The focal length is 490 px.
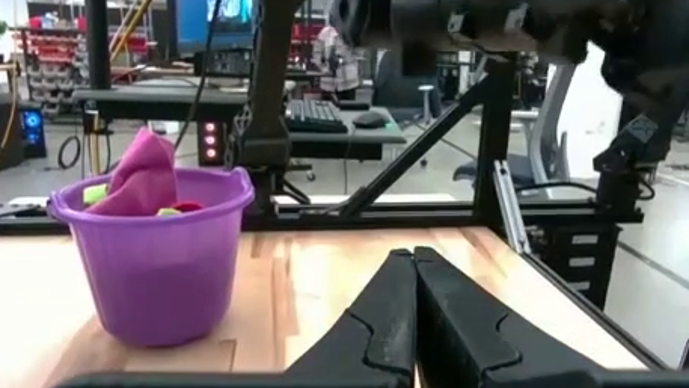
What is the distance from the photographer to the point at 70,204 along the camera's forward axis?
41.2cm

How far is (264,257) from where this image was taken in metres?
0.635

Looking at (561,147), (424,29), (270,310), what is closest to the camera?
(424,29)

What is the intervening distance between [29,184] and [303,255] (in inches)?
151.72

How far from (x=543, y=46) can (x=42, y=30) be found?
18.509ft

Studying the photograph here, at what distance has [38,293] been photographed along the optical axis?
53.4 cm

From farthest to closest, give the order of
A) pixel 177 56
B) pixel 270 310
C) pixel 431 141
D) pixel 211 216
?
pixel 177 56 > pixel 431 141 > pixel 270 310 > pixel 211 216

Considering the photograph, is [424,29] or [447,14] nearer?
[447,14]

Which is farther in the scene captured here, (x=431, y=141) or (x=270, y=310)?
(x=431, y=141)

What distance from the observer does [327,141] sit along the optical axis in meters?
1.158

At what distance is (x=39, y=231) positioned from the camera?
2.271ft

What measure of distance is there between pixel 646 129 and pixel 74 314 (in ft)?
2.654

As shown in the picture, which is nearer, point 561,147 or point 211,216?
point 211,216

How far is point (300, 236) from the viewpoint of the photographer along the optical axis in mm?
708

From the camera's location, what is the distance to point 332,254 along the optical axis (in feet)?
2.131

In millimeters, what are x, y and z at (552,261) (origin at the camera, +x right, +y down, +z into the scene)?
(342, 111, 786)

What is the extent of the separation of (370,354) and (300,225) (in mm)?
673

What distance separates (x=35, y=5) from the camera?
4.696m

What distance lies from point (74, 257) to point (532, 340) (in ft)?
2.197

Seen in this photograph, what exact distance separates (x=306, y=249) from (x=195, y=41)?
1.959 ft

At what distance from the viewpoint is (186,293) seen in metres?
0.419

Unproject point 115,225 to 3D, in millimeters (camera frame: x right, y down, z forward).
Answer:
(-171, 24, 374)

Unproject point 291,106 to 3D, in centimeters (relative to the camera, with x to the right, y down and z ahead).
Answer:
(-14.7, -24.7, 138.1)
